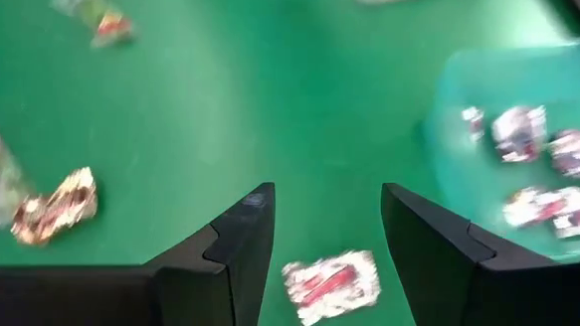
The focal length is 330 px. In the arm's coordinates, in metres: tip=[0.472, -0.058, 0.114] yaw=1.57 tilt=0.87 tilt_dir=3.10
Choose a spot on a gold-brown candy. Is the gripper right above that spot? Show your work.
Gold-brown candy: at (54, 206)
Where the gripper would land: (316, 259)
Offset right in the picture ≈ -0.164 m
Offset up in the picture ≈ 0.029 m
Picture right, in the arm's axes = (cos(yaw), sin(yaw)) = (cos(1.57), sin(1.57)) = (0.001, 1.000)
Picture up, in the arm's axes = (-sin(yaw), cos(yaw)) = (-1.000, 0.001)
Move = offset right × picture right + offset up × picture up = -0.164 × (0.001, 1.000) + 0.029 × (-1.000, 0.001) = (-0.029, -0.164) m
Target = tip + move = (0.472, -0.058) + (-0.029, -0.164) = (0.443, -0.222) m
Distance to move = √((-0.029)² + (-0.164)²) = 0.167 m
Lined up (within 0.02 m)? 0.167 ≥ 0.02, so no
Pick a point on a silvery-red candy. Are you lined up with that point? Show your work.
Silvery-red candy: at (331, 281)
Where the gripper would land: (316, 259)
Offset right in the picture ≈ 0.010 m
Offset up in the picture ≈ -0.013 m
Picture right, in the arm's axes = (cos(yaw), sin(yaw)) = (cos(1.57), sin(1.57)) = (0.001, 1.000)
Picture up, in the arm's axes = (-sin(yaw), cos(yaw)) = (-1.000, 0.001)
Move = offset right × picture right + offset up × picture up = 0.010 × (0.001, 1.000) + (-0.013) × (-1.000, 0.001) = (0.013, 0.010) m
Target = tip + move = (0.472, -0.058) + (0.013, 0.010) = (0.485, -0.048) m
Distance to move = √(0.013² + 0.010²) = 0.016 m
Lined up (within 0.02 m)? 0.016 < 0.02, so yes
